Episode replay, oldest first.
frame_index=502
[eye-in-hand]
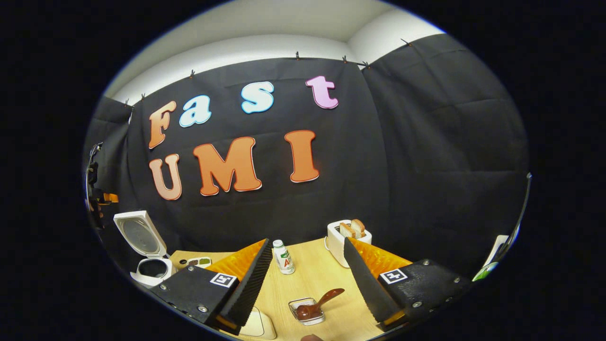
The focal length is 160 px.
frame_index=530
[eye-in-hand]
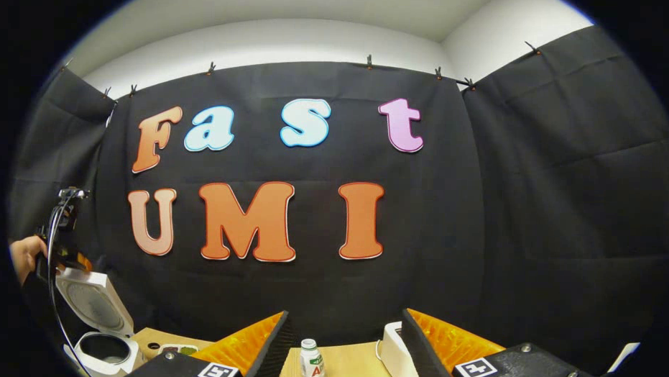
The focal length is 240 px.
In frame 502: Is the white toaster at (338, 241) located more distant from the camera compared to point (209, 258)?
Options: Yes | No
No

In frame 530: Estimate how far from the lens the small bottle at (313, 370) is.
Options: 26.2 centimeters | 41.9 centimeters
41.9 centimeters

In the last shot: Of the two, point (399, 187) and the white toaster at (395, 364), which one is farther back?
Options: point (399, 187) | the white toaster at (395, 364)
point (399, 187)

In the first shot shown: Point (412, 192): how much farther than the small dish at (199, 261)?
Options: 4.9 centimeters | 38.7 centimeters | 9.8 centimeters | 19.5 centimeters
19.5 centimeters

